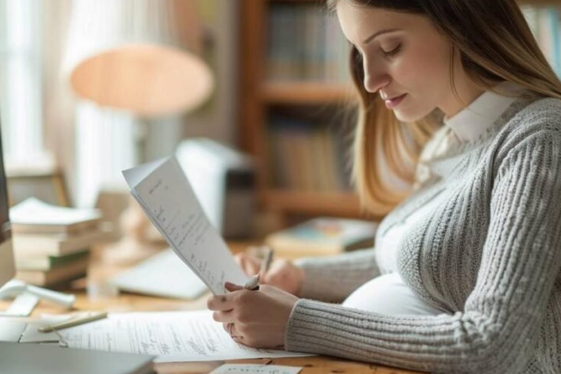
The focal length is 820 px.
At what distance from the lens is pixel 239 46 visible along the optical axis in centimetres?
287

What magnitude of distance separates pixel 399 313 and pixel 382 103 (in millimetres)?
437

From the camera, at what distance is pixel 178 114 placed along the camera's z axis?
2564 millimetres

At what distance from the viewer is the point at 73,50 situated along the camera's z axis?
174cm

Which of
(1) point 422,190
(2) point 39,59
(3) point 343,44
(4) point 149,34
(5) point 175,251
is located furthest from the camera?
(3) point 343,44

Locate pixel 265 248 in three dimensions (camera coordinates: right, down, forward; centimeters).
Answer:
(-3, 13, 170)

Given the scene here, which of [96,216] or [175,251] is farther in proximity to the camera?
[96,216]

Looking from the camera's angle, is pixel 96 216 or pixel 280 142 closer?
pixel 96 216

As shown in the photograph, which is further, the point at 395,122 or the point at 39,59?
the point at 39,59

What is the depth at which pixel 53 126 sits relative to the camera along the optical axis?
6.79 ft

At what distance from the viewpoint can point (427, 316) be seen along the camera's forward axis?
950 millimetres

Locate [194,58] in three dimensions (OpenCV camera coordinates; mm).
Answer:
(-194, -290, 1836)

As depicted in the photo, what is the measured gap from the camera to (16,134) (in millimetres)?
2066

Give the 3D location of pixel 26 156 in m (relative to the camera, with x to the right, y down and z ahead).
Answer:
(-0.65, -0.08, 2.06)

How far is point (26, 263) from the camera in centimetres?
141

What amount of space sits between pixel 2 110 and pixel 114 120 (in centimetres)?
46

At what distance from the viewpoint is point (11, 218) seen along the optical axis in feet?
4.73

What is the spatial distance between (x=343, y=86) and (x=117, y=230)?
106 cm

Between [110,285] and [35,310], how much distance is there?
24 centimetres

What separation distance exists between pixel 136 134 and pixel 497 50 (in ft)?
5.21

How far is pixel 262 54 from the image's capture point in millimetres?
2772

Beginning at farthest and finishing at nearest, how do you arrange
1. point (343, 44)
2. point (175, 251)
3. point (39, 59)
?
point (343, 44) > point (39, 59) > point (175, 251)

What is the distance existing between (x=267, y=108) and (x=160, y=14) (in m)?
1.19
